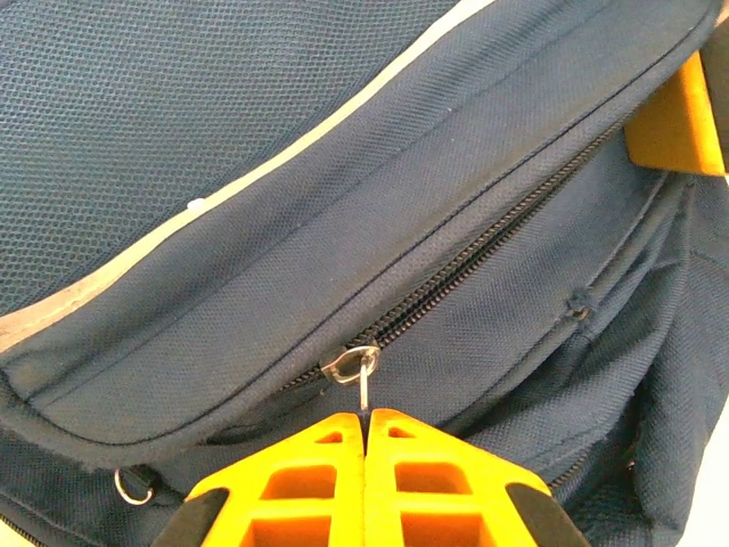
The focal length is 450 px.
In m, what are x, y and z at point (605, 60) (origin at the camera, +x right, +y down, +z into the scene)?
(0.057, -0.049, 0.102)

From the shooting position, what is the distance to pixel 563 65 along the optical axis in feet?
0.339

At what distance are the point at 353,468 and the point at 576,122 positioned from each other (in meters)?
0.086

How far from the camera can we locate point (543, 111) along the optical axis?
100 millimetres

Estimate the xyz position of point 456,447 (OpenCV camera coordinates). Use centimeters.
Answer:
(1.6, 2.9, 7.4)

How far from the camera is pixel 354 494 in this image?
62 millimetres

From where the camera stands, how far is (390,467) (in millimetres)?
68

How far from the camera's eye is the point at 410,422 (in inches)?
3.29

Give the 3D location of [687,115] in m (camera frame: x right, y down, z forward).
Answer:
(0.082, -0.040, 0.111)

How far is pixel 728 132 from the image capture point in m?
0.107

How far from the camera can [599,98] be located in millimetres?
100

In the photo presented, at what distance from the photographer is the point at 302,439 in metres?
0.079

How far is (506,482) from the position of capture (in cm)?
6.3
